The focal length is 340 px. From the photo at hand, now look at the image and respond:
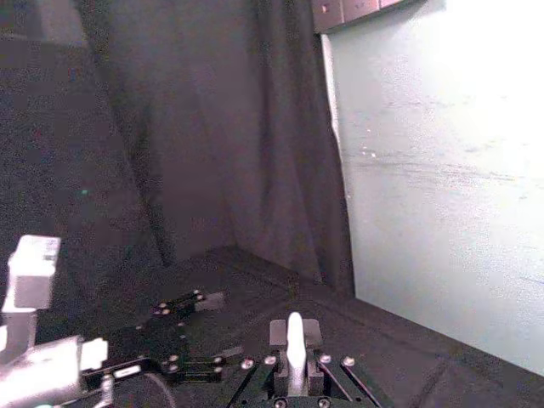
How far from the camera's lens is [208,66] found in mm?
747

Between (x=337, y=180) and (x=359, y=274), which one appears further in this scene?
(x=359, y=274)

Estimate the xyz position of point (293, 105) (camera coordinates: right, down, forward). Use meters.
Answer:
(0.055, -0.243, 0.824)

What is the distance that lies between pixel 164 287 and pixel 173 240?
134mm

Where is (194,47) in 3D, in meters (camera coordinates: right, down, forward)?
(-0.168, -0.343, 0.725)

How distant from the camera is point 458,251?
2.337ft

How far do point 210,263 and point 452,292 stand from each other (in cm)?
55.9

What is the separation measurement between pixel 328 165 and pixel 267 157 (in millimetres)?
157

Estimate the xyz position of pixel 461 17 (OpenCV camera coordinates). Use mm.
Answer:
(334, -328, 581)

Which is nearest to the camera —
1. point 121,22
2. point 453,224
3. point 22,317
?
point 22,317

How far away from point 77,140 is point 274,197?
467mm

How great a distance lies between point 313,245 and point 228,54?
1.744 ft

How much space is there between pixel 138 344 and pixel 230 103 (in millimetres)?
590

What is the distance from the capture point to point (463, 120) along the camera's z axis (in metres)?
0.629

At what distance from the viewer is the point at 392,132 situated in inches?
29.60

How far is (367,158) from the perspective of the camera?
0.824 meters

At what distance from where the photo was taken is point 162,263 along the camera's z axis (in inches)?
31.94

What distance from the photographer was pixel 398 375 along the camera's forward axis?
0.401 metres

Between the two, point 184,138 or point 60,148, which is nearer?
point 60,148

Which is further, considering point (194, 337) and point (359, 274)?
point (359, 274)

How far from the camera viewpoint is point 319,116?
32.55 inches

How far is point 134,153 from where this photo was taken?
720mm

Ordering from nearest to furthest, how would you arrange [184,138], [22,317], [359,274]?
[22,317] → [184,138] → [359,274]
